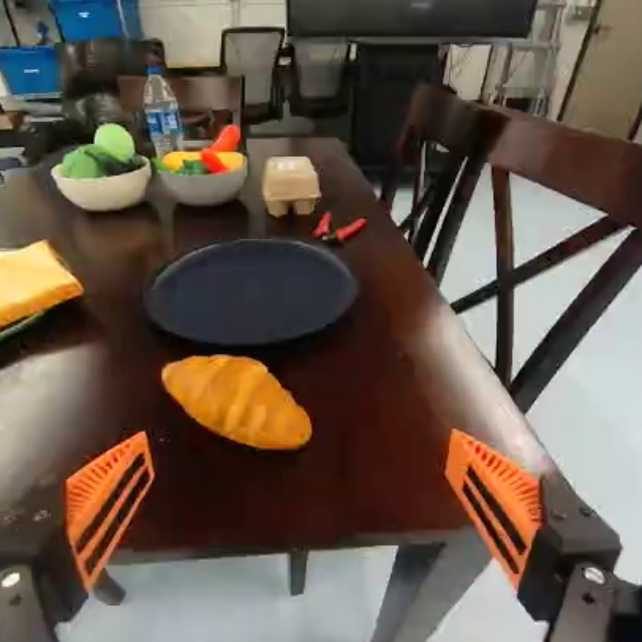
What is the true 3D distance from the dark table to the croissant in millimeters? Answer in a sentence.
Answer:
The segment joining the dark table and the croissant has a length of 126 mm.
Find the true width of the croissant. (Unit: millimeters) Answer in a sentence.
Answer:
In reality, the croissant is 65 mm wide.
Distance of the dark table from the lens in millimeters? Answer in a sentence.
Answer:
The dark table lies at roughly 279 mm from the camera.
